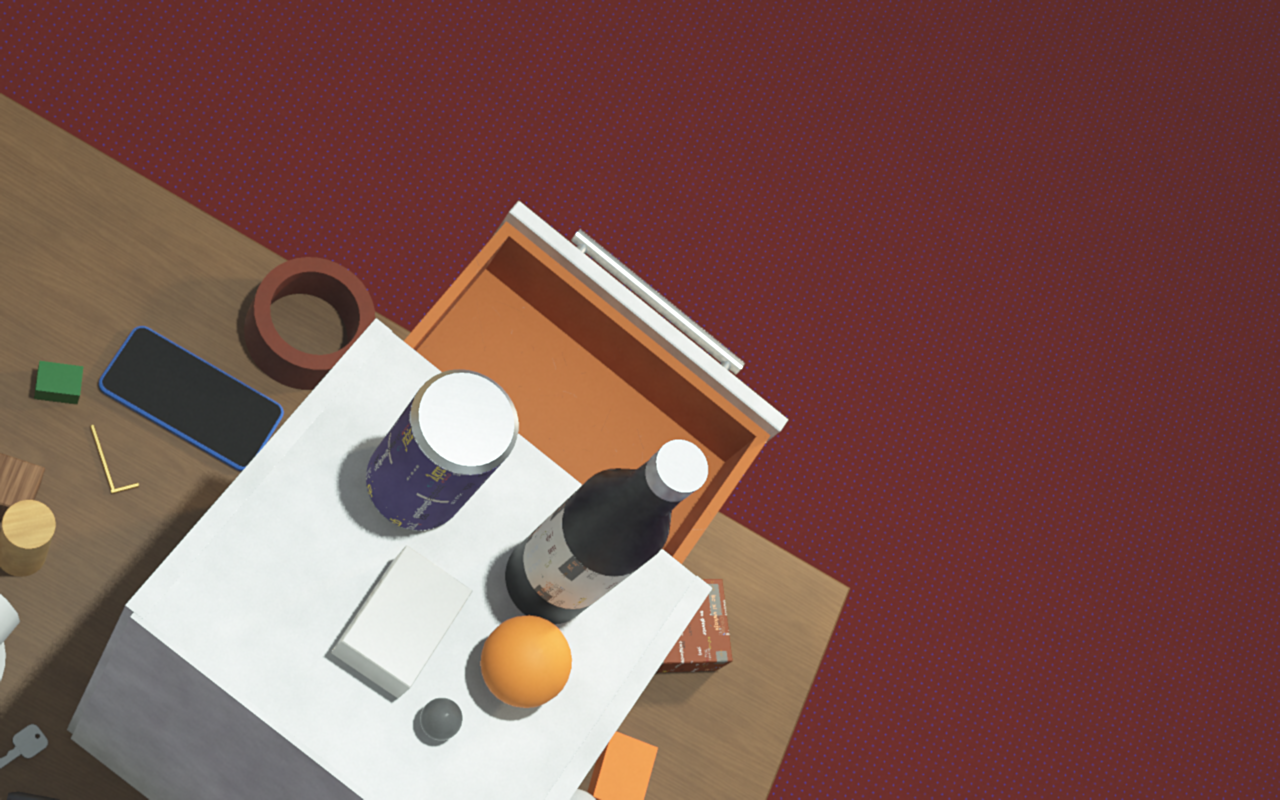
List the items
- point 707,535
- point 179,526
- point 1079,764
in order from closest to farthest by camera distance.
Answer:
point 179,526
point 707,535
point 1079,764

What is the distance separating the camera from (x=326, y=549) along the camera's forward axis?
1.191m

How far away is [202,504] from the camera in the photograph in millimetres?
1556

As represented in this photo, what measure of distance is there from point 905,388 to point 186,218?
1531mm

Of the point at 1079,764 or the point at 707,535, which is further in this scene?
the point at 1079,764

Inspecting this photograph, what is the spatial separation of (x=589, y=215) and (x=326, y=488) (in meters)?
1.676

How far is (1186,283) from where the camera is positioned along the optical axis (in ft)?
10.566

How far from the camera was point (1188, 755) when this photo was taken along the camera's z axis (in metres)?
2.886

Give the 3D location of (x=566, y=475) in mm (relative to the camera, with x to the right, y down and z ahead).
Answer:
(-49, 50, 1269)

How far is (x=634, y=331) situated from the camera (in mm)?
1360

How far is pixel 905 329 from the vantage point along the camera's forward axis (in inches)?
117.22

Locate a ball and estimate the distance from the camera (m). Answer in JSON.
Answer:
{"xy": [441, 718], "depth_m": 1.153}

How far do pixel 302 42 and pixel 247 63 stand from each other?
0.092 m

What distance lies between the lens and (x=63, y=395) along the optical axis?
1529mm

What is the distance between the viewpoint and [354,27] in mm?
2812

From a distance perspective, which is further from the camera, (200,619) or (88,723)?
(88,723)

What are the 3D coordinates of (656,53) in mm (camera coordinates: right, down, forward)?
(26, -544, 2993)

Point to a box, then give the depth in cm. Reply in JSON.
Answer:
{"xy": [402, 622], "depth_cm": 115.9}

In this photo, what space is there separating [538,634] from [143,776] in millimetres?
420
